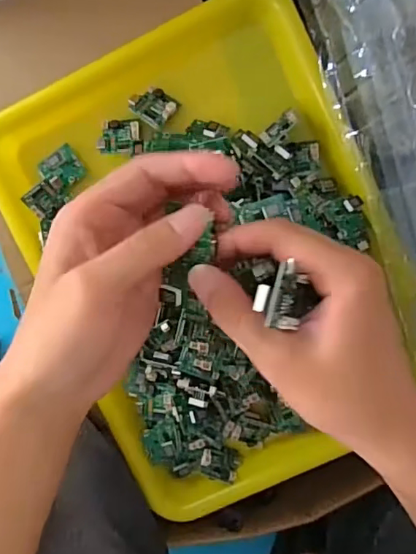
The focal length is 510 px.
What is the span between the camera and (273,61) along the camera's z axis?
379 millimetres

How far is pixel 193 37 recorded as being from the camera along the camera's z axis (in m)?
0.358

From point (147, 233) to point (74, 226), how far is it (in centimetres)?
3.8

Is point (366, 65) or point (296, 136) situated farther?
point (296, 136)

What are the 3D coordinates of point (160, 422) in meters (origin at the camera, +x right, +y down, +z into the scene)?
(-0.036, 0.110, 0.395)

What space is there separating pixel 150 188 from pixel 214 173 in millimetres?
33

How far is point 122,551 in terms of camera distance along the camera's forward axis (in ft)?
1.215

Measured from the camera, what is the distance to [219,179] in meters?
0.247

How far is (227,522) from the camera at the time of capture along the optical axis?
440 millimetres

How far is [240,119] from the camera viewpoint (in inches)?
14.81

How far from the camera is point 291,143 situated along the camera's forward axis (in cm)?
37.1

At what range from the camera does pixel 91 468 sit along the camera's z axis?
1.166 ft

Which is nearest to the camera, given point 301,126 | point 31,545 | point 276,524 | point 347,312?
point 347,312

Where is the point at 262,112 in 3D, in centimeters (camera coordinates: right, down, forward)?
(4.1, -12.4, 37.9)

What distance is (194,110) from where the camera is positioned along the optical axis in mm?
375

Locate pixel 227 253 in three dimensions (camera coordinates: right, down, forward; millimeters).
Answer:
(10, -12, 260)

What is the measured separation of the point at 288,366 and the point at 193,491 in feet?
0.660

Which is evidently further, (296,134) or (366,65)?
(296,134)

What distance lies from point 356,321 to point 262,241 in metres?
0.058

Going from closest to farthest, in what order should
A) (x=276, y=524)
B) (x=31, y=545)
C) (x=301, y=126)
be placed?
(x=31, y=545)
(x=301, y=126)
(x=276, y=524)

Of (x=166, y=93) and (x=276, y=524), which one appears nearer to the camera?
(x=166, y=93)

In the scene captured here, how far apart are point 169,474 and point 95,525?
0.223 ft

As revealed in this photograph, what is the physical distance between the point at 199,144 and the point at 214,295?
14.4cm
